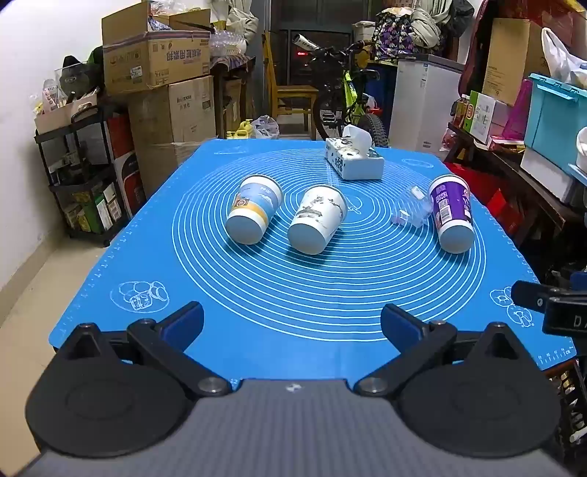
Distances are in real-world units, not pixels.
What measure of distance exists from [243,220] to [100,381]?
0.966ft

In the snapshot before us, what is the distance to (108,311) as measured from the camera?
258 millimetres

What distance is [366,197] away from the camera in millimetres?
485

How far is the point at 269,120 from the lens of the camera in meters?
1.914

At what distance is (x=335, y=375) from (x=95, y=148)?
50.36 inches

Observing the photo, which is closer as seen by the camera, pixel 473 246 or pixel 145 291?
pixel 145 291

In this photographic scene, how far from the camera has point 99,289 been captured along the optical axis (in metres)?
0.281

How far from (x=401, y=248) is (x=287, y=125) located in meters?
2.328

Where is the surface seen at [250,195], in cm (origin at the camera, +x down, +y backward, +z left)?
(-6.0, -35.8, 5.9)

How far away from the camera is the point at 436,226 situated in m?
0.376

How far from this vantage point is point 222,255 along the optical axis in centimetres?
34.8

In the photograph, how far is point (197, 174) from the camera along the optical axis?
54.7 centimetres

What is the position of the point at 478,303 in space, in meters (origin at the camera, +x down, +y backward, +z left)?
(0.079, -0.285, -0.233)

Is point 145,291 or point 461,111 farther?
point 461,111

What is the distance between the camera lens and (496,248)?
0.374 m

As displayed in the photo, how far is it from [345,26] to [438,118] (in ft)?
6.571

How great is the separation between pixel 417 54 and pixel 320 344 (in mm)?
1770

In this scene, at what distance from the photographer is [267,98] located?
204.9 centimetres

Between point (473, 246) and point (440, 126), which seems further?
point (440, 126)

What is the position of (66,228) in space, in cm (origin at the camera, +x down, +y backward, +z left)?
(-6.0, -102.4, 114.9)

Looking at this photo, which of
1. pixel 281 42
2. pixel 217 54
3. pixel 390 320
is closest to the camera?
pixel 390 320

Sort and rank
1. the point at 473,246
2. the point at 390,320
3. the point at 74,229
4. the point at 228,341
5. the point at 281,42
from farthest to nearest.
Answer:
the point at 281,42
the point at 74,229
the point at 473,246
the point at 228,341
the point at 390,320

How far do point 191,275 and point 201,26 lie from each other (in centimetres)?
130.0
